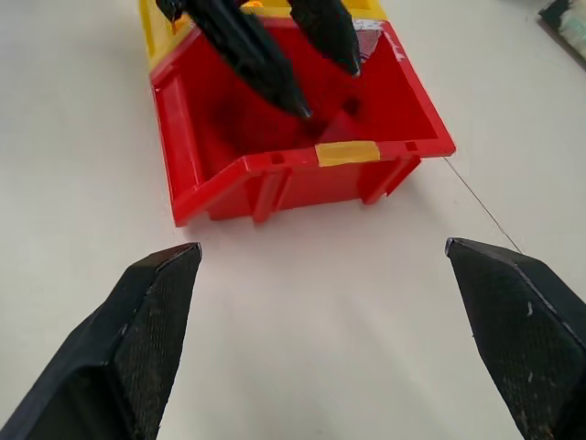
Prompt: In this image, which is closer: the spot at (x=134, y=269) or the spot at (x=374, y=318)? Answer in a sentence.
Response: Of the spot at (x=134, y=269) and the spot at (x=374, y=318), the lower depth value goes to the spot at (x=134, y=269).

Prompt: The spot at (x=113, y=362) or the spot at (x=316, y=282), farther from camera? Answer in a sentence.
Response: Seen from the camera, of the spot at (x=113, y=362) and the spot at (x=316, y=282) the further one is the spot at (x=316, y=282).

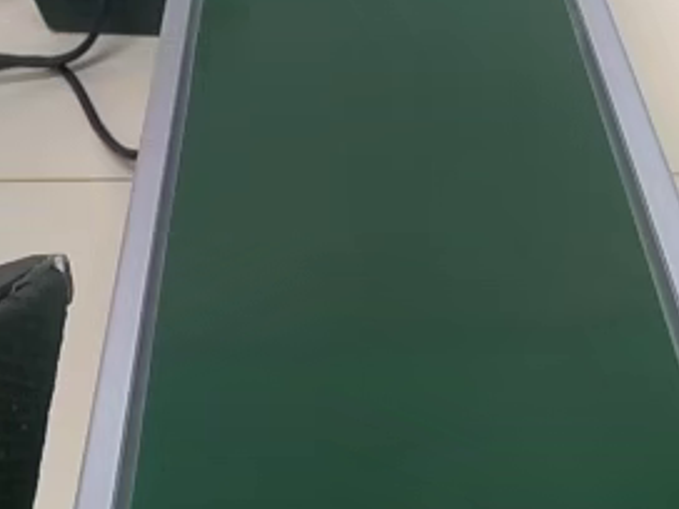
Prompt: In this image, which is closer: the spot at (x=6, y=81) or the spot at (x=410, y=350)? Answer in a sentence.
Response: Of the spot at (x=6, y=81) and the spot at (x=410, y=350), the lower depth value goes to the spot at (x=410, y=350).

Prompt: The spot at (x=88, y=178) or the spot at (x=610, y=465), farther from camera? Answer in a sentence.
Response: Seen from the camera, of the spot at (x=88, y=178) and the spot at (x=610, y=465) the further one is the spot at (x=88, y=178).

